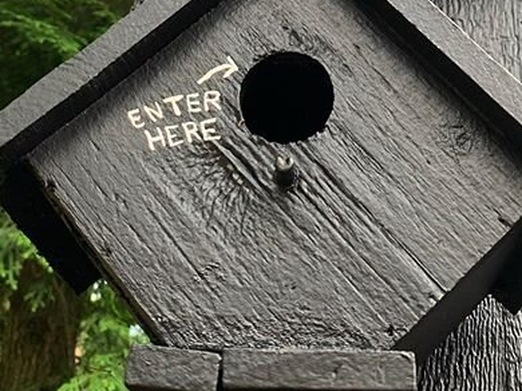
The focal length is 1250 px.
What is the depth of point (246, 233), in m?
0.49
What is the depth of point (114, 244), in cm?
49.3
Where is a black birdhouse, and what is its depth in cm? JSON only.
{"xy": [291, 181], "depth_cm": 49.7}
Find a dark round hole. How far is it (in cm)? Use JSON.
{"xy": [287, 98], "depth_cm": 60.2}
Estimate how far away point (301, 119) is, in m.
0.61
